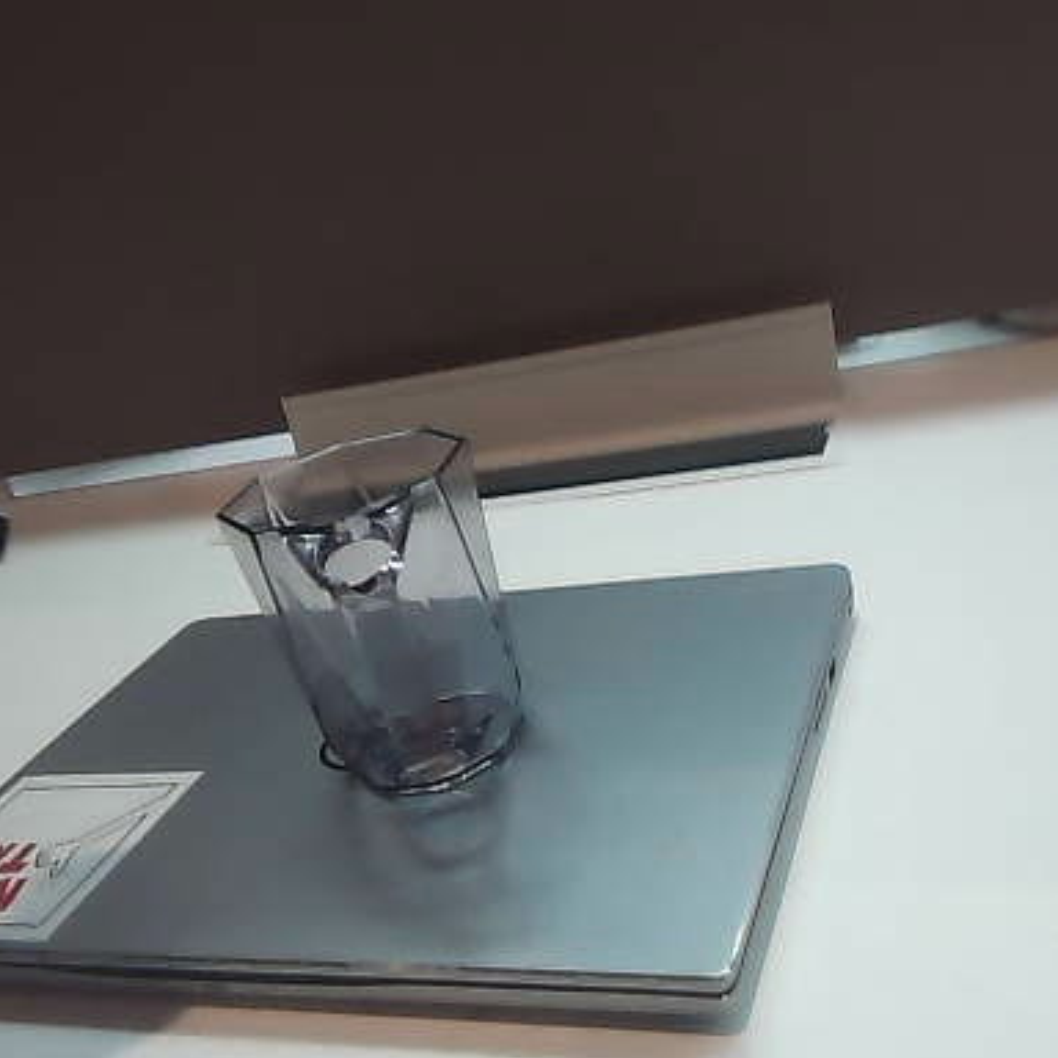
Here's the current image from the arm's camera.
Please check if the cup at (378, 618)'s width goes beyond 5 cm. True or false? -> True
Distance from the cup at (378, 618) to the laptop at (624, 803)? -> Approx. 9.4 cm
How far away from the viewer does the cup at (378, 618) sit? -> Approx. 38.2 cm
